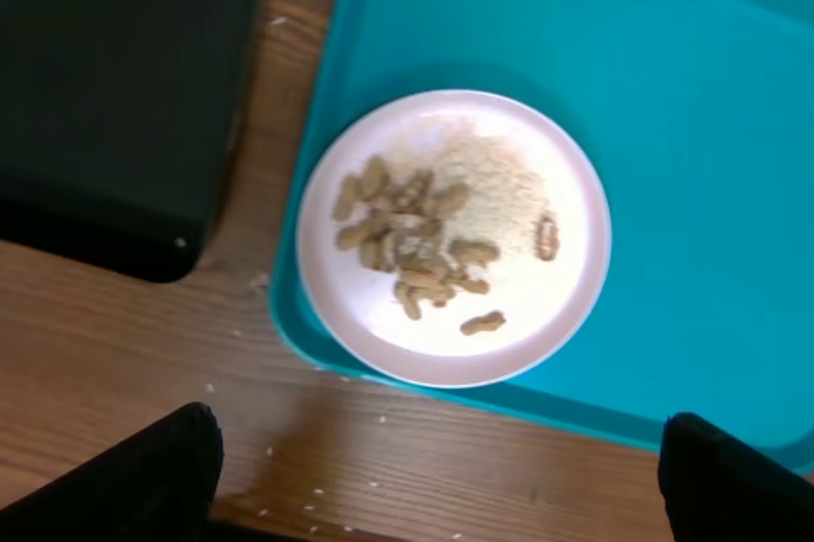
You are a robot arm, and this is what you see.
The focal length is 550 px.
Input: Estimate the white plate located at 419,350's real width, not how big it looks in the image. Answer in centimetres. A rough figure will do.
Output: 19 cm
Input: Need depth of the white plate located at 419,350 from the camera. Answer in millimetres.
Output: 363 mm
